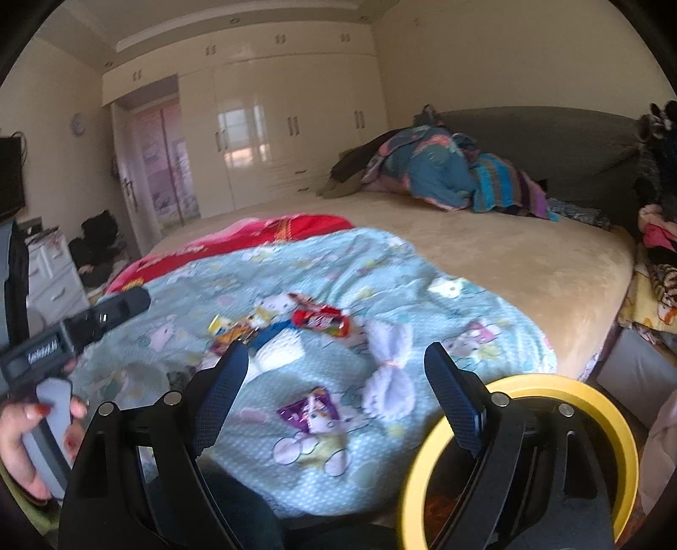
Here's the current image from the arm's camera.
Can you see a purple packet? Yes
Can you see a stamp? No
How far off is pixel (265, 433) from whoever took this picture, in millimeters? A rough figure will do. 236 mm
